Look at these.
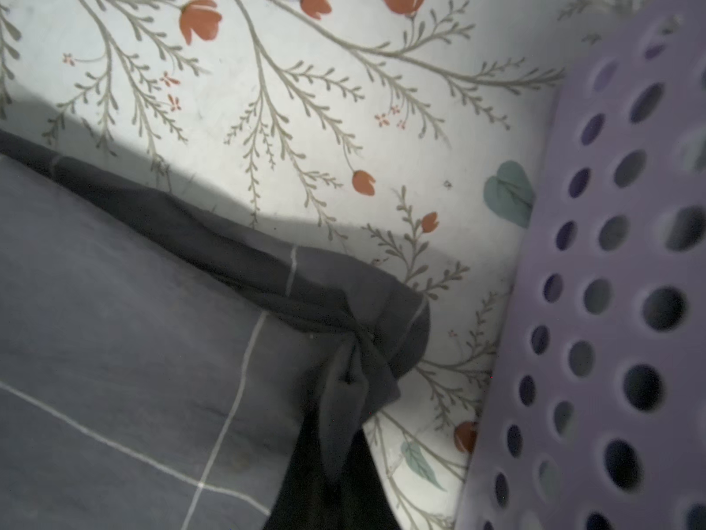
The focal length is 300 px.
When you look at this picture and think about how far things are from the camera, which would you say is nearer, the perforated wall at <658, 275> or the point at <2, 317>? perforated wall at <658, 275>
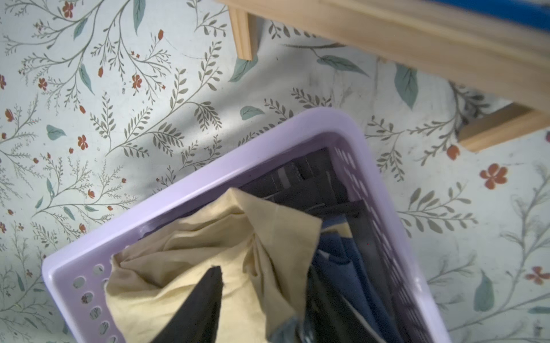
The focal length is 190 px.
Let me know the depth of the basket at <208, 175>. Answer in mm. 102
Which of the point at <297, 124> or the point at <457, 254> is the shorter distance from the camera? point at <297, 124>
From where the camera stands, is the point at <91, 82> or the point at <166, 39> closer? point at <166, 39>
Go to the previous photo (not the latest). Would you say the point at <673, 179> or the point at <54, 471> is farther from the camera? point at <54, 471>
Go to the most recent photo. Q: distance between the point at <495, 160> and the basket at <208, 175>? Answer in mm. 200
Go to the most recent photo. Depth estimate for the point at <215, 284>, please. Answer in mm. 83
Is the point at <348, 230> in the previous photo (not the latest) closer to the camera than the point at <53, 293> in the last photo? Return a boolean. true
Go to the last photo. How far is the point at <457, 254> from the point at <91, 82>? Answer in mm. 389
